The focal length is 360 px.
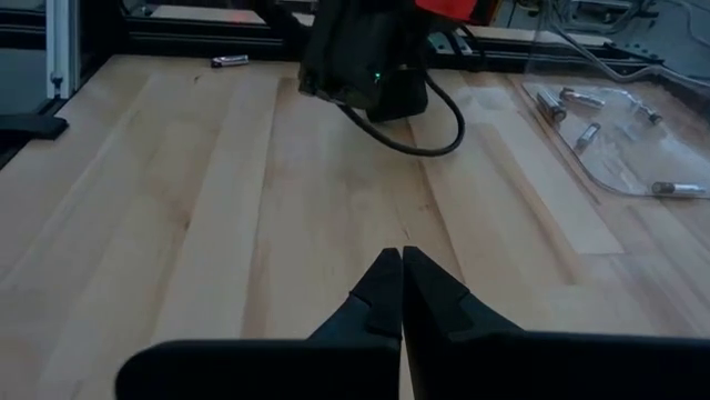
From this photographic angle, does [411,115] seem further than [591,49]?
No

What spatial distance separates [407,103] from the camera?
1.134ft

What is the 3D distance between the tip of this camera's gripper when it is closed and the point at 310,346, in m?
0.075

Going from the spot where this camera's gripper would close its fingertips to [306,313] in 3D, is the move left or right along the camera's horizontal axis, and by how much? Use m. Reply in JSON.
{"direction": "left", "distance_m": 0.040}

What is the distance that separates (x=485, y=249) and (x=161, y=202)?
0.237m

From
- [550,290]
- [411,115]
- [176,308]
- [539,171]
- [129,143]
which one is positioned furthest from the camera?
[411,115]

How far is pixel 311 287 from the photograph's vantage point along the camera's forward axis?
22.3 cm

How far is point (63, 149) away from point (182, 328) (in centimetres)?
20.9

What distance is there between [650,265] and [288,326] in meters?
0.260

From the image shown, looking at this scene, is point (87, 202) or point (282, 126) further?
point (282, 126)

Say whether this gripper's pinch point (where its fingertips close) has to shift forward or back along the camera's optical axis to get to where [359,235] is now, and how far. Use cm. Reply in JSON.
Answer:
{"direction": "forward", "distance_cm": 14.8}

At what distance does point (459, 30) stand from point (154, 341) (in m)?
0.537

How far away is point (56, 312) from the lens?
0.196 m

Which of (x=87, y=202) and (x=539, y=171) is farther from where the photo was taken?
(x=539, y=171)

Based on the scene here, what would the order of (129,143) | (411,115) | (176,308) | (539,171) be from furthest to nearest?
(411,115), (539,171), (129,143), (176,308)

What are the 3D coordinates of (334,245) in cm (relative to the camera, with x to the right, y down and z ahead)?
(-1.6, 3.0, 24.8)

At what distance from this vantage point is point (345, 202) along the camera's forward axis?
279 millimetres

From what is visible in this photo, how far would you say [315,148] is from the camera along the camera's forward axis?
0.326 m

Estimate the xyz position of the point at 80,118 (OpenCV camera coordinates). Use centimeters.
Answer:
(-25.5, -7.6, 32.8)

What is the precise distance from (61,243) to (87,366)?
9.2 cm

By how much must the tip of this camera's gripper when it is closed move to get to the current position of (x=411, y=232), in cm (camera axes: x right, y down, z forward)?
(2.8, 0.5, 15.4)

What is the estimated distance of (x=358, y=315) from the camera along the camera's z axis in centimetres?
6.6

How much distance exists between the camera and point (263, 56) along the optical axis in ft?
1.458

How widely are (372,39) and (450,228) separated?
0.146 m

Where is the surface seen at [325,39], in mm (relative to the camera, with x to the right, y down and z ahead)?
(-22, -108, 241)

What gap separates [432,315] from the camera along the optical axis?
0.218 ft

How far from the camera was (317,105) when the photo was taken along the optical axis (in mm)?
382
